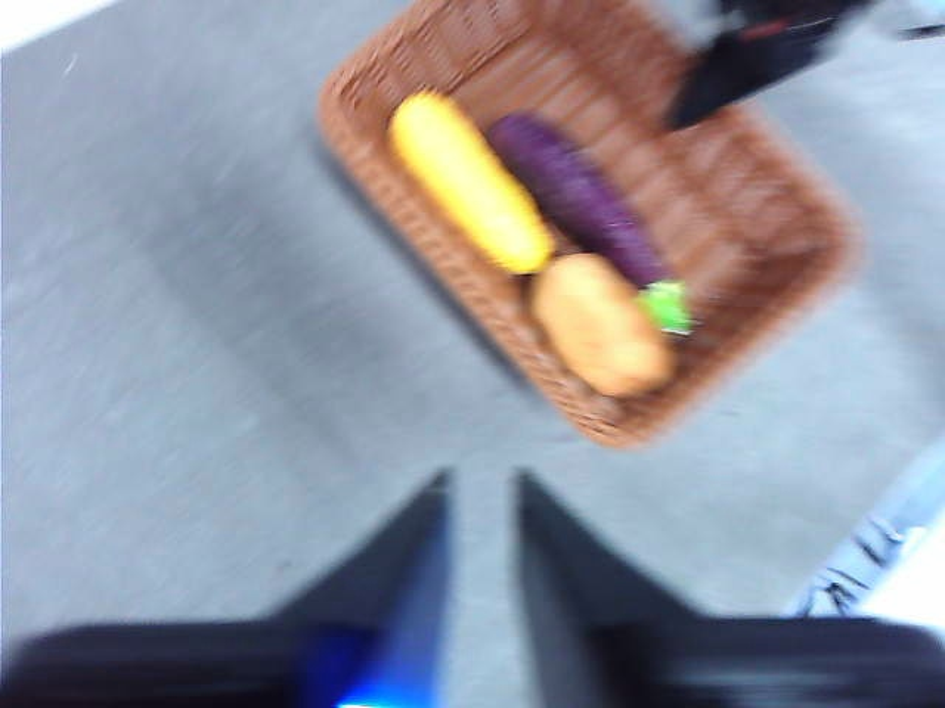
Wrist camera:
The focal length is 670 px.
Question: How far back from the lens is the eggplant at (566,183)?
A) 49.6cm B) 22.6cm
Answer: A

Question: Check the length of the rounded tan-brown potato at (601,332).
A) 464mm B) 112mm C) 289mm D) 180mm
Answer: B

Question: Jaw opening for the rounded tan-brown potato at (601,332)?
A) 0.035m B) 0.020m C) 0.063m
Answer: C

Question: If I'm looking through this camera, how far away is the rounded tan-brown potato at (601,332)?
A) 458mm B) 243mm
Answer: A

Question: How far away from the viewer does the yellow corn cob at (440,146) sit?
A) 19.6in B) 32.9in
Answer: A

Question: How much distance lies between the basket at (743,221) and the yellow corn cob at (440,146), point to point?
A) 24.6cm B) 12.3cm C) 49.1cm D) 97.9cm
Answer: A

